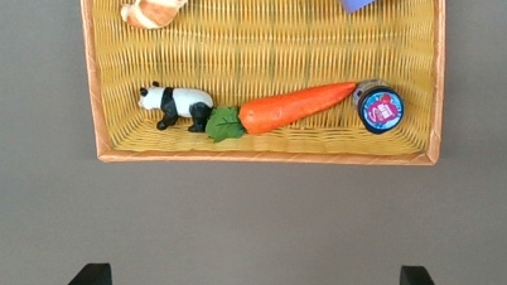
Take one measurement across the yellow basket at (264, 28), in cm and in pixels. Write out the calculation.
Physical span ~ 39.9 cm
Edge pixels: (85, 34), (443, 34)
Span in the image = 443 - 85 = 358 px
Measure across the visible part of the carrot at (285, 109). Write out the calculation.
Physical span ~ 13.7 cm
Edge pixels: (239, 121), (351, 93)
Span in the image = sqrt((351 - 239)**2 + (121 - 93)**2) = 115 px
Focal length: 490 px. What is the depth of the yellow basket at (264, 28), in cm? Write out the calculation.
Distance from the camera = focal length * physical span / span in the image = 490 * 39.9 / 358 = 54.6 cm
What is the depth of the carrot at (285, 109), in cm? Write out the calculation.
Distance from the camera = focal length * physical span / span in the image = 490 * 13.7 / 115 = 58.4 cm
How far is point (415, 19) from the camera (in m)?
0.56
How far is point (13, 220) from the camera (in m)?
0.65
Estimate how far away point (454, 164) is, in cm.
62.3
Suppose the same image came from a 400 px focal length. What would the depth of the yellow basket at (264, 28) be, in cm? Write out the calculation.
Distance from the camera = focal length * physical span / span in the image = 400 * 39.9 / 358 = 44.6 cm
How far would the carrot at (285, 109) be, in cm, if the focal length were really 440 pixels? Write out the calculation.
Distance from the camera = focal length * physical span / span in the image = 440 * 13.7 / 115 = 52.4 cm
